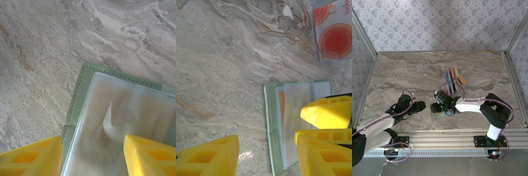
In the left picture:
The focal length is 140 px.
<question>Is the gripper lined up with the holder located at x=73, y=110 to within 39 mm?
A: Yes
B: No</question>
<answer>A</answer>
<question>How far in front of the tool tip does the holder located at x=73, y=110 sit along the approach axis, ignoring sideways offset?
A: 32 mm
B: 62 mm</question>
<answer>A</answer>
